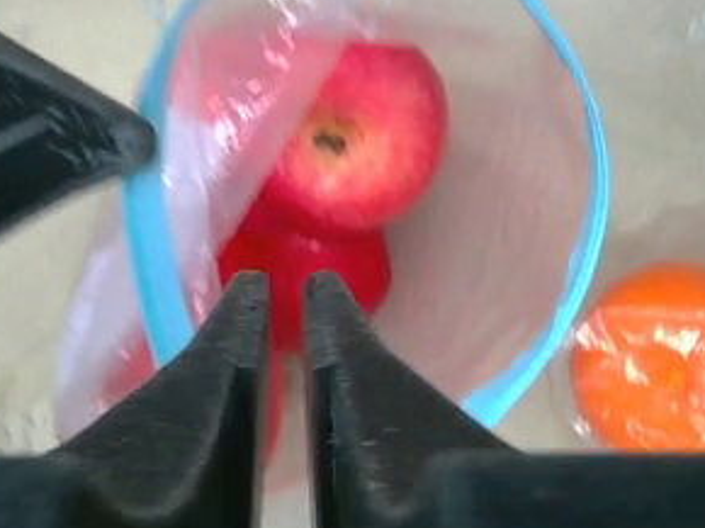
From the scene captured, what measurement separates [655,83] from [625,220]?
5.6cm

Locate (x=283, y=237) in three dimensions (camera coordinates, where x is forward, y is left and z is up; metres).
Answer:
(0.345, 0.025, 0.010)

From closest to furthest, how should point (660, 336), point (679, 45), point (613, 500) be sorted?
point (613, 500) < point (660, 336) < point (679, 45)

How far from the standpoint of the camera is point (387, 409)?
0.092m

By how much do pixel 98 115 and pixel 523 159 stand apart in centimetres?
21.3

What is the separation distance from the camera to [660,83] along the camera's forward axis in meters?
0.383

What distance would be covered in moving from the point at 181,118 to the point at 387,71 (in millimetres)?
88

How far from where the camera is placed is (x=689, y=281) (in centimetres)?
32.5

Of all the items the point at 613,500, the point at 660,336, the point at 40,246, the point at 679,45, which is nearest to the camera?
the point at 613,500

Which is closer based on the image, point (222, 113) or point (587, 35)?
point (222, 113)

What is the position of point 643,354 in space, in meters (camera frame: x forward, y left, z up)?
(0.323, -0.095, -0.029)

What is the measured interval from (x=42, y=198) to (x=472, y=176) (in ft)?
0.708

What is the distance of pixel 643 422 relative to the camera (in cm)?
32.2

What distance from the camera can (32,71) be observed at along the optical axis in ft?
0.711

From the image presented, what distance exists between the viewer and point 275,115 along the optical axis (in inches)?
10.23

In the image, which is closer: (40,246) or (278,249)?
(278,249)

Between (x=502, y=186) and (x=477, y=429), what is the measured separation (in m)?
0.324

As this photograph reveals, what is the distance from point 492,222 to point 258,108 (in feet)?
0.564

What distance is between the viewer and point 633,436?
318 mm

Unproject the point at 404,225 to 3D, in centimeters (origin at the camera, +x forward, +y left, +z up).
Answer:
(41.7, -2.2, 1.7)

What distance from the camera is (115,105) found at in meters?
0.240

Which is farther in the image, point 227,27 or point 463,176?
point 463,176

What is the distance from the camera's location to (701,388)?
31.5 centimetres
